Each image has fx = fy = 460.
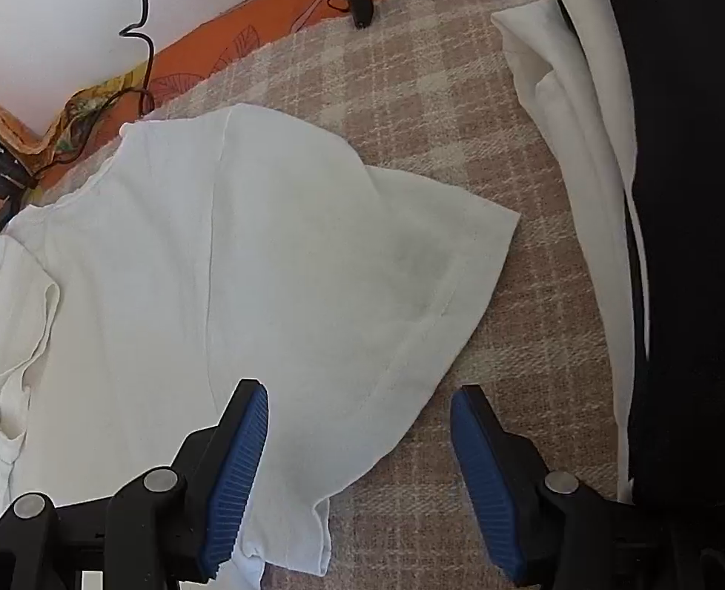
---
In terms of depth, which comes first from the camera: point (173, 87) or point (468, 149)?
point (468, 149)
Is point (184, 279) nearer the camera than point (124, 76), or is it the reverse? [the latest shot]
point (184, 279)
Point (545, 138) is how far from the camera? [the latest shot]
approximately 133 mm
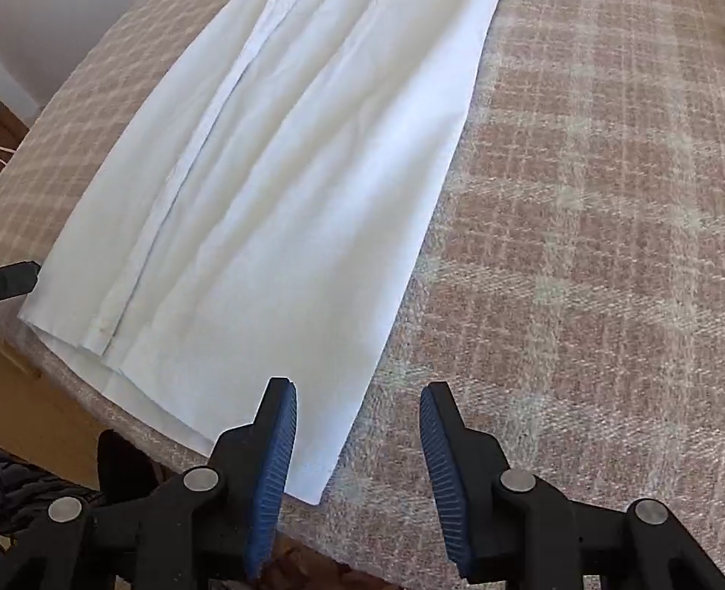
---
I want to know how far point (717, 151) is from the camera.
approximately 137 mm
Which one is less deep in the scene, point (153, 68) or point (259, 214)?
point (259, 214)
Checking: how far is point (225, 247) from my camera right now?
approximately 181 mm
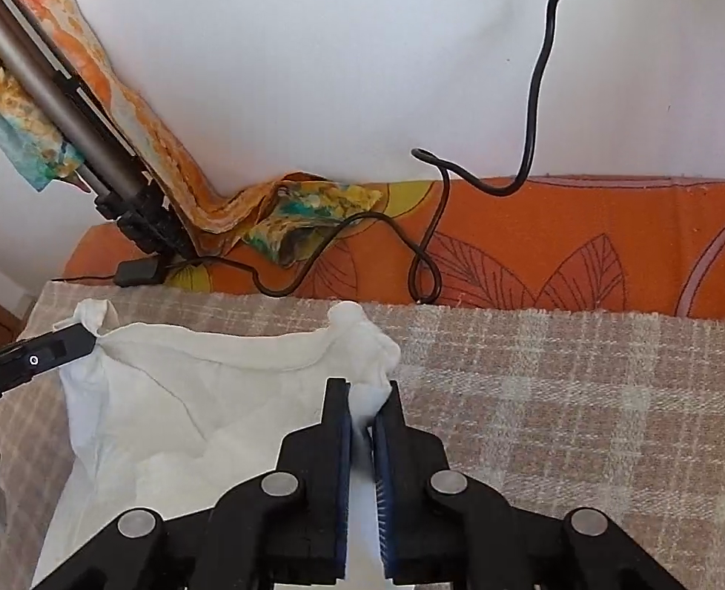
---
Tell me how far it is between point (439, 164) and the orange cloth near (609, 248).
approximately 92 mm
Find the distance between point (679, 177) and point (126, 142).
approximately 310 mm
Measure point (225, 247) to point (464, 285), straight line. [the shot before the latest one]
approximately 96 mm
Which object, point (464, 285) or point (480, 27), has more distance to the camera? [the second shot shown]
point (480, 27)
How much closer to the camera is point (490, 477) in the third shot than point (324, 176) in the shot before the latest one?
24 mm
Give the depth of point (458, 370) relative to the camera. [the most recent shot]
approximately 182 mm
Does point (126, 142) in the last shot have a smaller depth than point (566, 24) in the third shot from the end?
no
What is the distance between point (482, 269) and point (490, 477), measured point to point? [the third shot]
approximately 96 mm
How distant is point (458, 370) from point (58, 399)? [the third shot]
approximately 324 mm
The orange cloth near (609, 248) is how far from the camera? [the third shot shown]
approximately 183 mm
